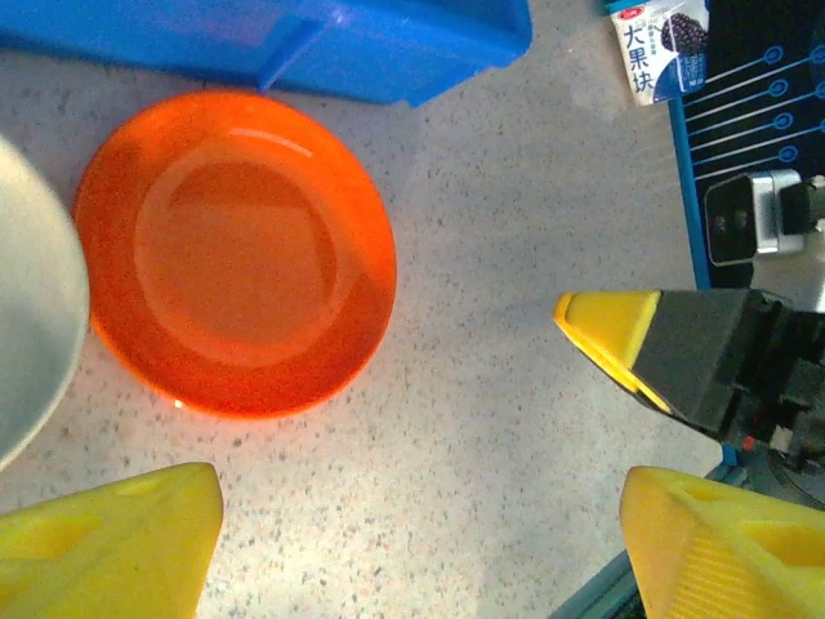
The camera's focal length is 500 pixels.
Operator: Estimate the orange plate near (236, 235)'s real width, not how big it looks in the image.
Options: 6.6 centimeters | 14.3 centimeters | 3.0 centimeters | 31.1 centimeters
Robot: 14.3 centimeters
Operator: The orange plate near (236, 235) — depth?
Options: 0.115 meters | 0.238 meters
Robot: 0.238 meters
